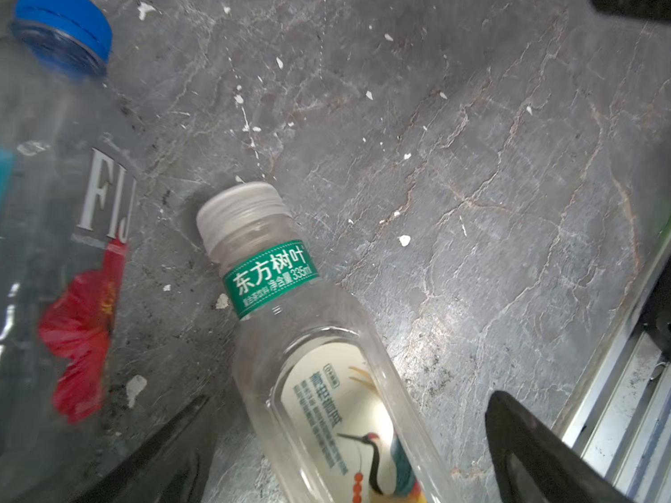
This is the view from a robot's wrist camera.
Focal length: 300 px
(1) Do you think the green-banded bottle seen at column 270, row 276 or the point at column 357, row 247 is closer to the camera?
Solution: The green-banded bottle seen at column 270, row 276.
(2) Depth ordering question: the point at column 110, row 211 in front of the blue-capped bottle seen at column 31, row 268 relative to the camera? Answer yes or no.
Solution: No.
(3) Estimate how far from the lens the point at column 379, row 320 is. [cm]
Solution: 18.0 cm.
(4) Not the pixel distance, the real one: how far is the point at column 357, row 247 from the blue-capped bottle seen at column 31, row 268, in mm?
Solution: 138 mm.
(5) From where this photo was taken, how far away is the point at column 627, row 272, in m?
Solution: 0.225 m.
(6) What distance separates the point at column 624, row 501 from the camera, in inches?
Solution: 2.1 in.
